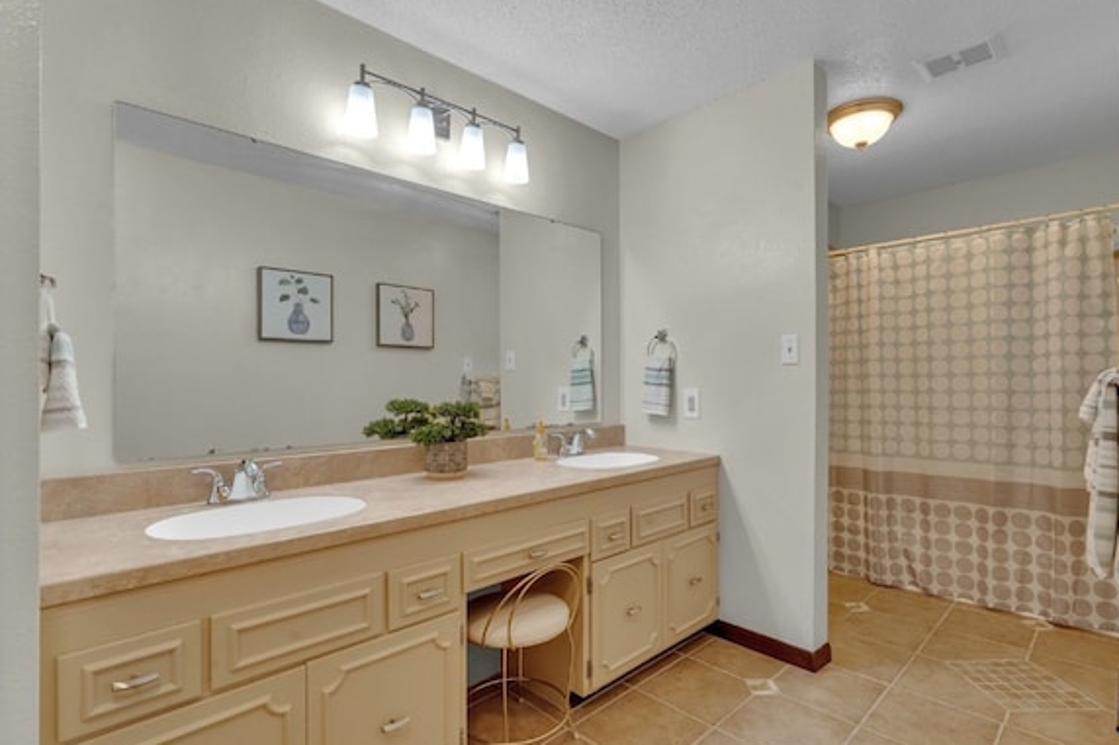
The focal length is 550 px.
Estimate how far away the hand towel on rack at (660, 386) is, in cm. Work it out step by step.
Opposite edges: (659, 355), (657, 416)
Real span: about 29.0 cm
Span in pixels = sqrt((659 - 657)^2 + (416 - 355)^2) = 61 px
Distance from the camera = focal length * real span / span in pixels = 550 * 29.0 / 61 = 261.5 cm
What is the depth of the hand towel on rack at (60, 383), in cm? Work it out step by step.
Opposite edges: (58, 324), (58, 429)
Real span: about 23.6 cm
Span in pixels = 429 - 324 = 105 px
Distance from the camera = focal length * real span / span in pixels = 550 * 23.6 / 105 = 123.6 cm
